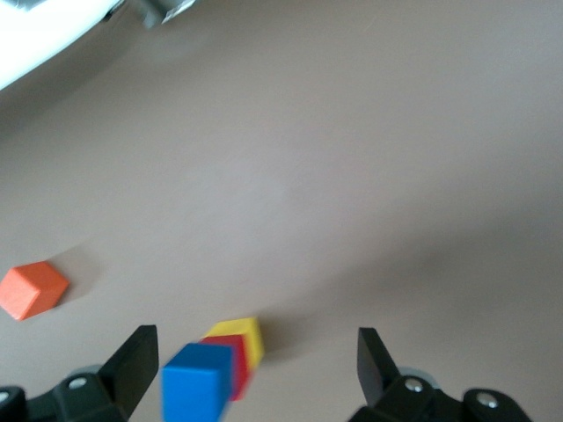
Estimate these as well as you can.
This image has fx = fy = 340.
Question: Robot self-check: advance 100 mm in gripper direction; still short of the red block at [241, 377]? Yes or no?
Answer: yes

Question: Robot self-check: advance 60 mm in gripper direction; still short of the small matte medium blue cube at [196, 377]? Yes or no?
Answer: yes

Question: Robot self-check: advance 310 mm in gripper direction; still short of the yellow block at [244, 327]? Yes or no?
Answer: no

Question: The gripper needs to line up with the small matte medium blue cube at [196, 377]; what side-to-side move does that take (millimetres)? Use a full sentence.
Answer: The TCP must translate sideways to align with the small matte medium blue cube at [196, 377], by 59 mm left.

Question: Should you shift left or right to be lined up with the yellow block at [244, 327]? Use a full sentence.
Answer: From the hand's current position, the yellow block at [244, 327] is to the left.

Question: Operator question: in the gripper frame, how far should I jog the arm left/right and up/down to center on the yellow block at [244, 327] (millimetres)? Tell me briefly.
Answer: Shift 32 mm left and 100 mm down.

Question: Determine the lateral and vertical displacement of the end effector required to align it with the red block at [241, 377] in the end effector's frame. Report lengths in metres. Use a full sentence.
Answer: It's 0.030 m left and 0.123 m down in the gripper's frame.

